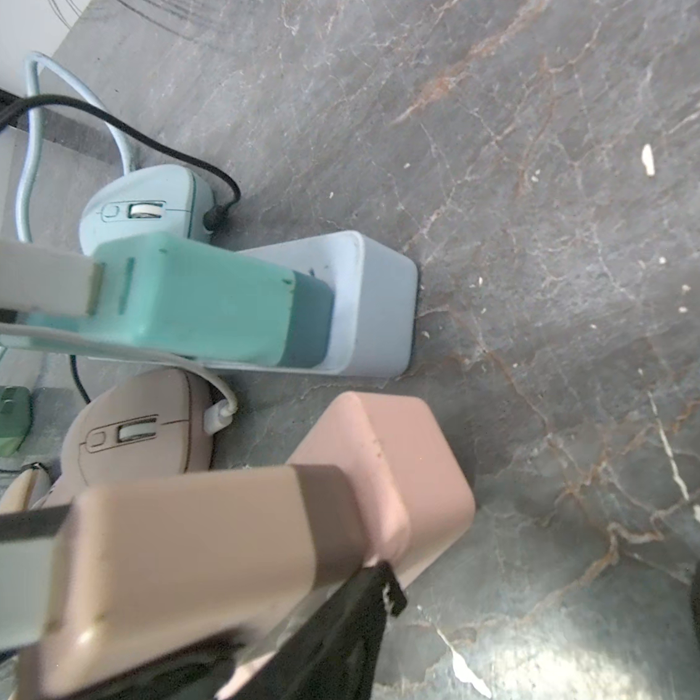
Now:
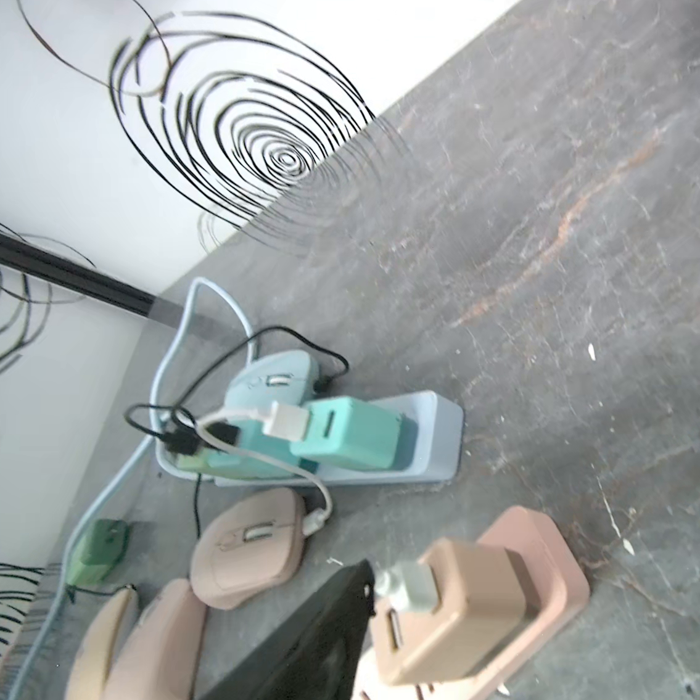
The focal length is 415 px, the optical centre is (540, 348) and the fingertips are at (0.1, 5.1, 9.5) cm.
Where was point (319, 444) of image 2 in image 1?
[115, 324]
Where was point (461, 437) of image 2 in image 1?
[414, 309]
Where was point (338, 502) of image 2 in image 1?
[249, 392]
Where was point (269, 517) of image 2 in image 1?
[151, 411]
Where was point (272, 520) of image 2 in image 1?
[154, 414]
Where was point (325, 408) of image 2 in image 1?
[123, 257]
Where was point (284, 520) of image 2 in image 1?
[171, 414]
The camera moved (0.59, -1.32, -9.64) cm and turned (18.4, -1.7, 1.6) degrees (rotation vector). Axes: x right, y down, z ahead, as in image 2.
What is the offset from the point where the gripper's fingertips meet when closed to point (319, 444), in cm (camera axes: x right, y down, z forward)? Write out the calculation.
Same point in image 1: (115, 324)
Lens distortion: small
Without the rotation = (115, 324) rotated by (-18.4, 1.7, -1.6) degrees = (125, 471)
Shift in x = 125 − 319 = -194 px
Pixels from centre = 125 − 540 = -415 px
Depth = (focal length × move right − pixels from centre × move ahead) ÷ shift = (415 × 0.59 − (-415) × (-9.64)) ÷ (-194) = (244.85 − 4000.6) ÷ (-194) = -3755.75 ÷ (-194) = 19.4 cm
Right of the camera ≈ -10.4 cm
Down from the camera ≈ 4.2 cm
From the fingertips = (right, down, depth) − fingertips = (-10.4, 4.2, 19.4) − (0.1, 5.1, 9.5) = (-10.5, -0.9, 9.9) cm
Between the fingers? no
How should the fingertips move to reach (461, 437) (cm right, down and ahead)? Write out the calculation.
Same point in image 1: (414, 309)
Lens distortion: small
Without the rotation = (414, 309) rotated by (-18.4, 1.7, -1.6) degrees = (426, 447)
Shift in x = 426 − 461 = -35 px
Pixels from centre = 426 − 540 = -114 px
Depth = (focal length × move right − pixels from centre × move ahead) ÷ shift = (415 × 0.59 − (-114) × (-9.64)) ÷ (-35) = (244.85 − 1098.96) ÷ (-35) = -854.11 ÷ (-35) = 24.4 cm
Right of the camera ≈ -4.7 cm
Down from the camera ≈ 4.9 cm
From the fingertips = (right, down, depth) − fingertips = (-4.7, 4.9, 24.4) − (0.1, 5.1, 9.5) = (-4.8, -0.2, 14.9) cm
Between the fingers? no
